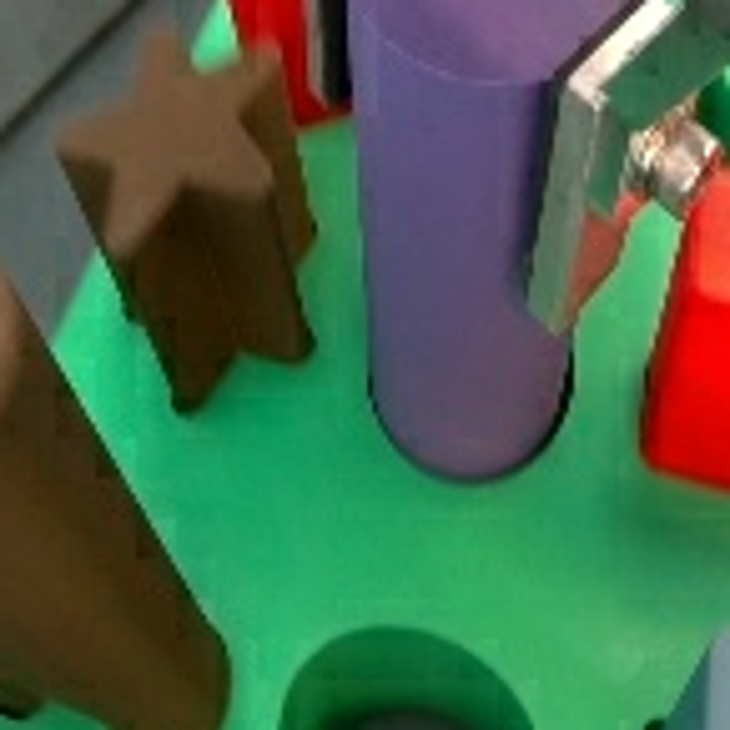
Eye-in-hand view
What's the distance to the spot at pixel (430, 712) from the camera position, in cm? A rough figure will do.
Looks like 22 cm.
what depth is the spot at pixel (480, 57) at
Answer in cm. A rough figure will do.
Maybe 12 cm.
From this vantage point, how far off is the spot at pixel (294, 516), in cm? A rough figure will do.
It's 19 cm away.
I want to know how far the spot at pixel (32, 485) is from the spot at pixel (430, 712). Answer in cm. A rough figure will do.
Best guess: 14 cm.
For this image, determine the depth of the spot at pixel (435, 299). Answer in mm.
Roughly 159 mm.
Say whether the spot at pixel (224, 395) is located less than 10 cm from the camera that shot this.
No
